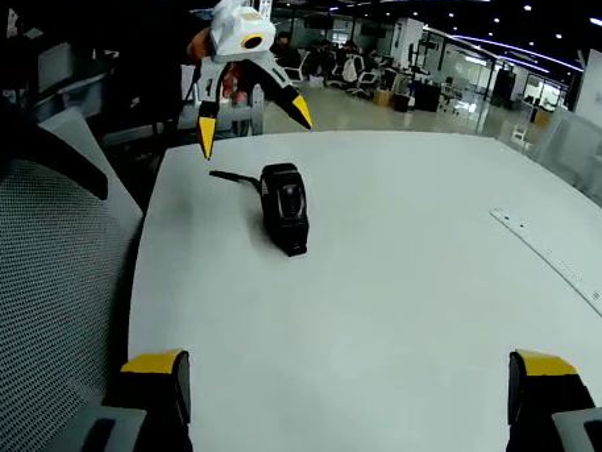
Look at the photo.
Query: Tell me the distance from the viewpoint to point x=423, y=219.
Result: 0.412 metres
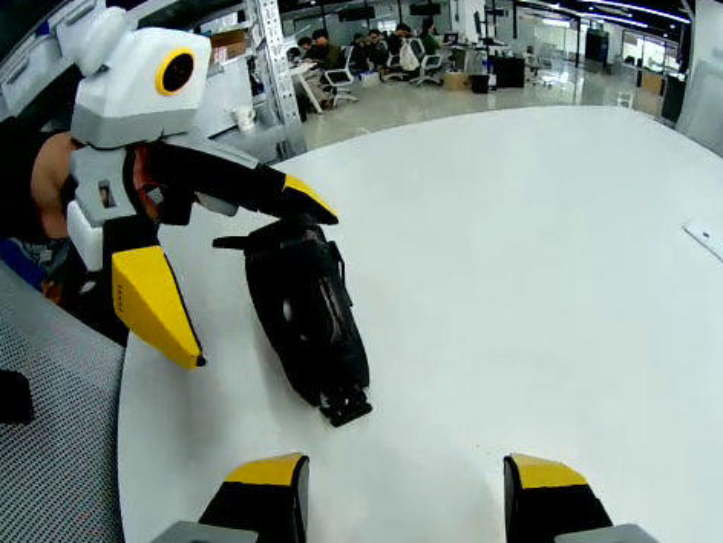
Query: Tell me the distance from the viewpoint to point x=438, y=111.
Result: 3.029 metres
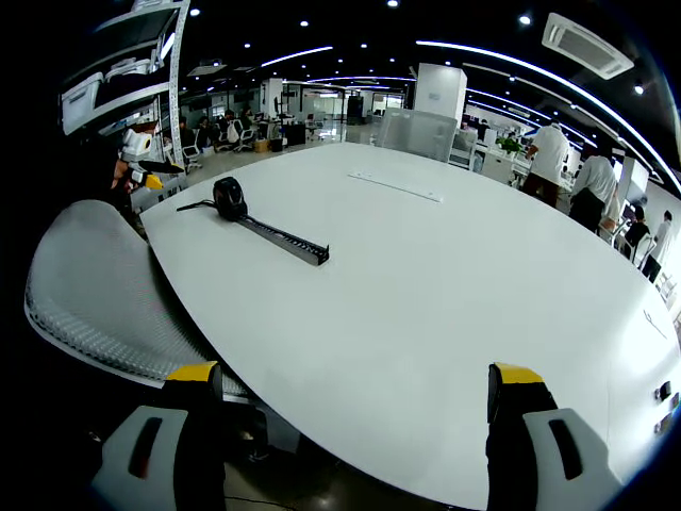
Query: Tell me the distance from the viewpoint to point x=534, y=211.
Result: 0.695 metres
